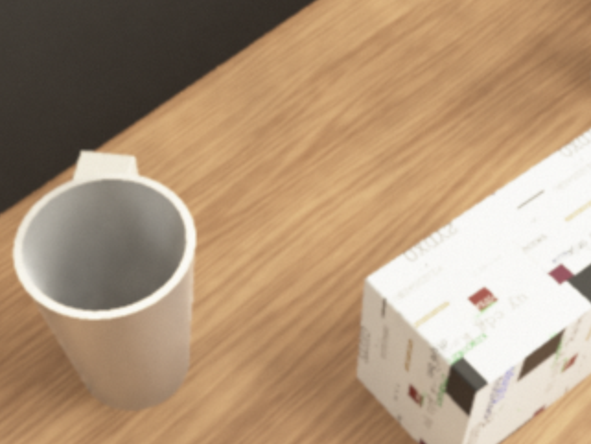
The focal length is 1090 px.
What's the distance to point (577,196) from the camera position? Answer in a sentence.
Point (577,196) appears at a camera distance of 47.1 cm.
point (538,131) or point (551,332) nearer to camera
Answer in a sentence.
In the depth comparison of point (538,131) and point (551,332), the closer one is point (551,332).
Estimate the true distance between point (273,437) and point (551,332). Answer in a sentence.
Going straight from point (273,437) to point (551,332) covers 14.0 cm.
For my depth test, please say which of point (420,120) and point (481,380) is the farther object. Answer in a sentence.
Checking point (420,120) against point (481,380), the farther from the camera turns out to be point (420,120).
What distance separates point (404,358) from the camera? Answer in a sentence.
Measured from the camera, point (404,358) is 45.5 cm away.
